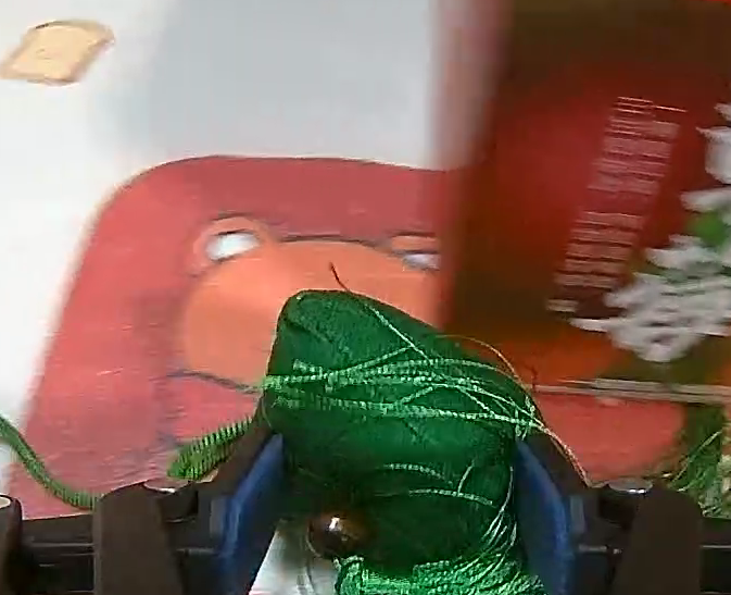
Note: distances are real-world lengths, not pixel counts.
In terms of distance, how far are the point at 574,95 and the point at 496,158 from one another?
21 mm

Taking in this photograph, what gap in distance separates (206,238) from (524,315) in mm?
108

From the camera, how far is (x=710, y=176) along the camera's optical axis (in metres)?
0.155

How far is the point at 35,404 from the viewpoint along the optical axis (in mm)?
208

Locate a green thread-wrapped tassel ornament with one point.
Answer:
(392,404)

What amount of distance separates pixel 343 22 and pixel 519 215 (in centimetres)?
20.2

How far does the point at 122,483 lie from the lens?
19.7 centimetres

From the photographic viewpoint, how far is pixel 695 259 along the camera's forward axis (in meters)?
0.173

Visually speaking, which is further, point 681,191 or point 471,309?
point 471,309

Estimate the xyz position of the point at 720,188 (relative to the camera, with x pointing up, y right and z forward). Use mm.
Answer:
(22, 74, 157)

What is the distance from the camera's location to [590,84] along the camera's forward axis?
0.467 feet

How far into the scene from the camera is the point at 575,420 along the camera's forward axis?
0.216 m

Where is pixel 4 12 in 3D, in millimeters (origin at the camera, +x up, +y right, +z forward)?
(129, -168, 335)

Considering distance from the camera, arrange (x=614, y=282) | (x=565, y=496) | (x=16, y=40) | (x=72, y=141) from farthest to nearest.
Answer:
(x=16, y=40)
(x=72, y=141)
(x=614, y=282)
(x=565, y=496)

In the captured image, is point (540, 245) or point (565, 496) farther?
point (540, 245)

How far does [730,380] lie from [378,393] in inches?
4.55

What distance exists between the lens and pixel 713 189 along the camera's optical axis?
0.158 m

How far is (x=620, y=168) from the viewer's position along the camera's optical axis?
0.156 m
